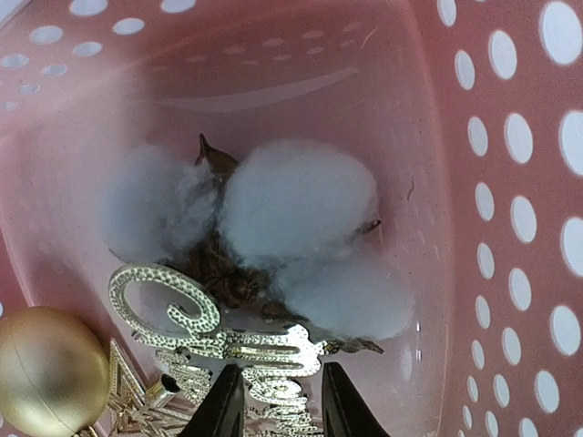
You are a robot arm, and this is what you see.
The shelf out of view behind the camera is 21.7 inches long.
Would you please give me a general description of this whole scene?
The view looks down into a pink plastic container with rounded holes in its sides. Inside are fluffy white tufts with brown, dried plant parts, along with a shiny gold ball and glittery gold decorative pieces. Two dark gripper fingertips reach in from the bottom edge.
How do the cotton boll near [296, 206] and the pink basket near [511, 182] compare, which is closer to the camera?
the pink basket
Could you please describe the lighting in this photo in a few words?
Dim and somewhat uneven.
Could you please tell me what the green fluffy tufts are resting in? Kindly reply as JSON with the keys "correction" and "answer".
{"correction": "The fluffy tufts are white, not green.", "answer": "a pink container with holes in its sides"}
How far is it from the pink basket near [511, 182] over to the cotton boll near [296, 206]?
roughly 0.050 meters
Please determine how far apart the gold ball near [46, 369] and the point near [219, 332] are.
roughly 0.069 meters
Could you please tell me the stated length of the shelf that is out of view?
The shelf is stated to be 21.7 inches long.
